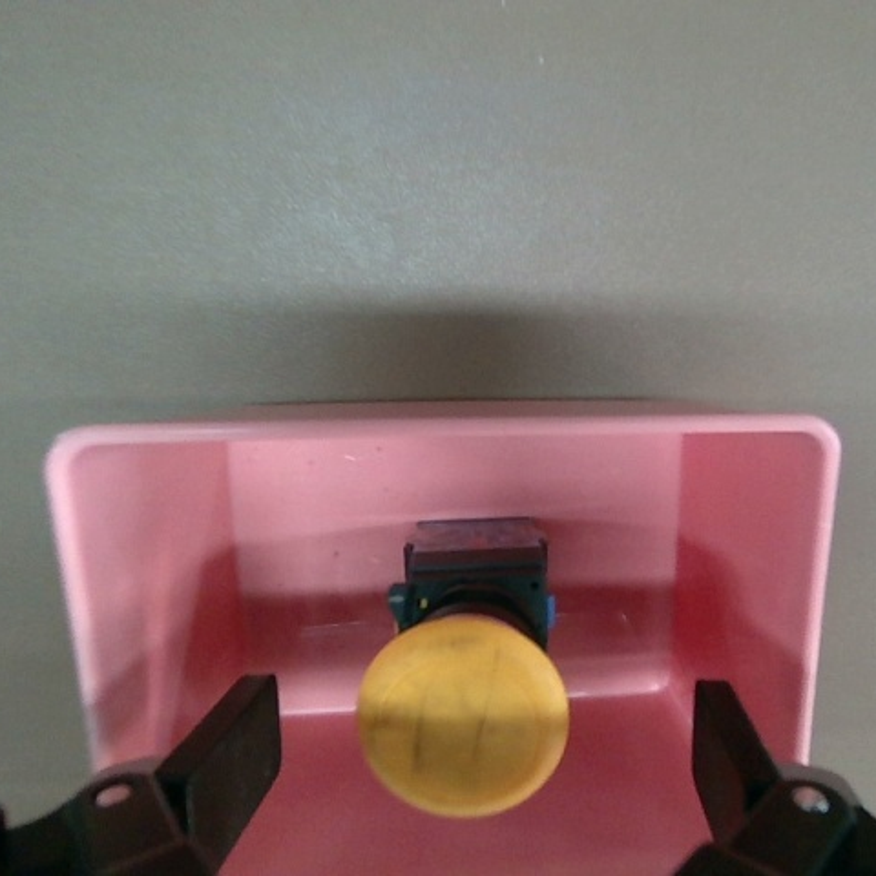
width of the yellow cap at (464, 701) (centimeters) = 4
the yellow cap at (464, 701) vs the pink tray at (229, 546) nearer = yellow cap
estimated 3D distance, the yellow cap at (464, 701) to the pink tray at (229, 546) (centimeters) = 10
